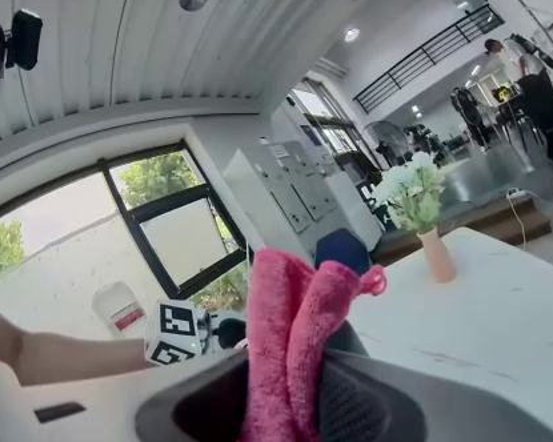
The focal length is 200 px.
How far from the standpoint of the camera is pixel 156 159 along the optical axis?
2.061m

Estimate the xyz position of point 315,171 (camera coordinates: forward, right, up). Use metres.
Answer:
(2.252, 0.432, 0.570)

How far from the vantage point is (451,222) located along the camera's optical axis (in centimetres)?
175.5

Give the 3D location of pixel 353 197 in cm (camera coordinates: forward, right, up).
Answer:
(248.6, 98.1, 31.2)

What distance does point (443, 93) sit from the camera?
13.044 feet

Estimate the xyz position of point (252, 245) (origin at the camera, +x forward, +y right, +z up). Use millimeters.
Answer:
(2151, -260, -264)

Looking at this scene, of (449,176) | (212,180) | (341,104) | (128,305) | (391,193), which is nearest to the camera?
(391,193)

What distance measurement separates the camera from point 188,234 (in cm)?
194.2

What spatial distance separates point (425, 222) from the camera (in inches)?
15.30

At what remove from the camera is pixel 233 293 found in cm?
197.4

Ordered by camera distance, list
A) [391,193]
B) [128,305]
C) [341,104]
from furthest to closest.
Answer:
[341,104]
[128,305]
[391,193]

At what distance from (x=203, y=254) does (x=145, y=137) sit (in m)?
1.367

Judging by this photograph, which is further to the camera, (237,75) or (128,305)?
(237,75)

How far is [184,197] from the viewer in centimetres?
199.9

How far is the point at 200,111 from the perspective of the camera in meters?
2.203

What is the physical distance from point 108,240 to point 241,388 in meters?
2.028

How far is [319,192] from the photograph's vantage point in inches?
83.81

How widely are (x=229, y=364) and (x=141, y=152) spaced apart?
8.264ft

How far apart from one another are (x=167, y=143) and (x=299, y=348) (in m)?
2.627

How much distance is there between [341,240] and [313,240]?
299 mm

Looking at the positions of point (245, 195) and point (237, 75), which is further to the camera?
point (237, 75)

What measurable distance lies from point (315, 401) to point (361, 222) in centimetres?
250.4

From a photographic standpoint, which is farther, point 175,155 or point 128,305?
point 175,155
